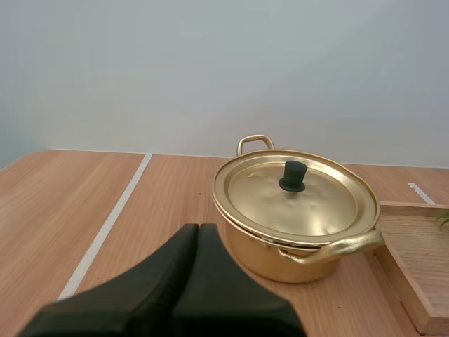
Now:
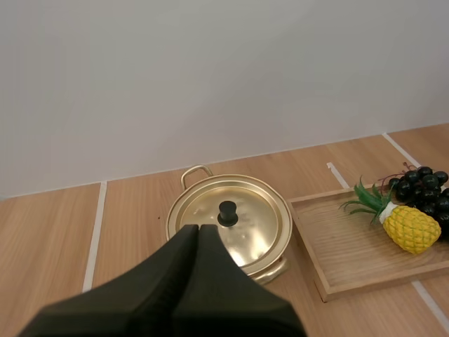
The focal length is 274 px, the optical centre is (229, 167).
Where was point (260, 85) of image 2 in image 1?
[342, 72]
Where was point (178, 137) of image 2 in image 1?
[239, 118]
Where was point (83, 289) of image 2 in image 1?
[93, 241]
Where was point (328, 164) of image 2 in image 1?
[410, 184]
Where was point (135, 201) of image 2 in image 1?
[176, 175]
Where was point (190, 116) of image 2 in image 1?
[258, 95]
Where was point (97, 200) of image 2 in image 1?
[137, 167]
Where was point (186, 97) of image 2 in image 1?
[259, 71]
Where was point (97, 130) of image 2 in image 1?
[160, 90]
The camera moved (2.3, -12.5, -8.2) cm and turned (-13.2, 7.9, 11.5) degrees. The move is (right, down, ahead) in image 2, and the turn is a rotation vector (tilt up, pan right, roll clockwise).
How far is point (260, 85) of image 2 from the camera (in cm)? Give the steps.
In image 1: (342, 72)
Lens distortion: small
Without the rotation = (342, 72) rotated by (13.2, -7.9, -11.5) degrees = (282, -19)
Disparity in y = -19 - 85 = -104 px
Pixels from centre = -19 - 167 = -186 px
Depth = (focal length * move down - pixels from centre * move ahead) / disparity = (274 * (-12.5) - (-186) * (-8.2)) / (-104) = (-3425 - 1525.2) / (-104) = -4950.2 / (-104) = 47.6 cm
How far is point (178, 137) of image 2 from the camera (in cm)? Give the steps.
In image 1: (239, 118)
Lens distortion: small
Without the rotation = (239, 118) rotated by (13.2, -7.9, -11.5) degrees = (183, 51)
Disparity in y = 51 - 137 = -86 px
Pixels from centre = 51 - 167 = -116 px
Depth = (focal length * move down - pixels from centre * move ahead) / disparity = (274 * (-12.5) - (-116) * (-8.2)) / (-86) = (-3425 - 951.2) / (-86) = -4376.2 / (-86) = 50.9 cm
